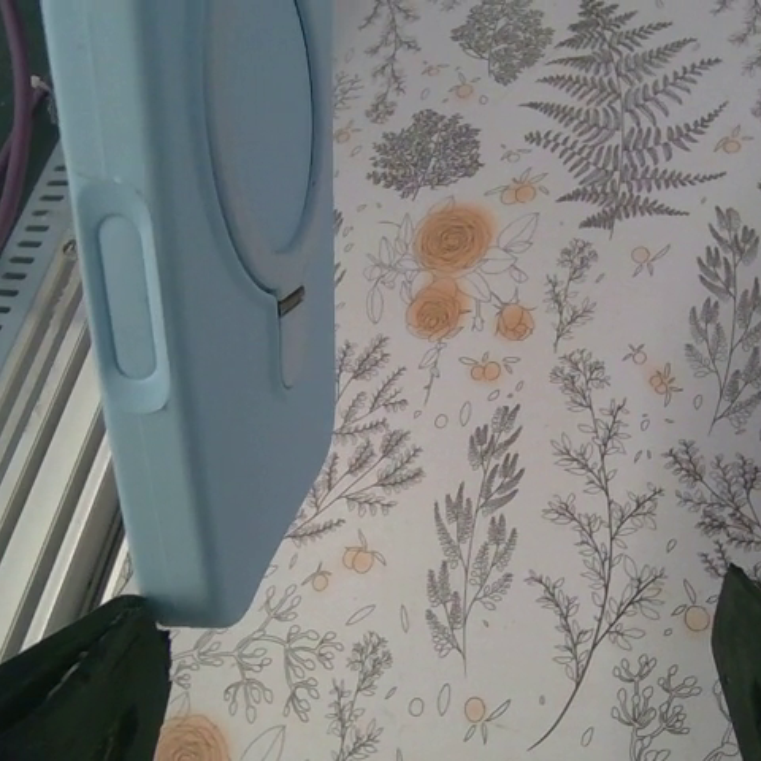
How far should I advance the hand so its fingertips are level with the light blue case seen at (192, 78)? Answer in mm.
12 millimeters
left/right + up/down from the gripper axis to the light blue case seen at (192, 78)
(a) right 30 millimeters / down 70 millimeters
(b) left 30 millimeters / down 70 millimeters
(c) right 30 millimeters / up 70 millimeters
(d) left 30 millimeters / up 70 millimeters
(d) left 30 millimeters / up 70 millimeters
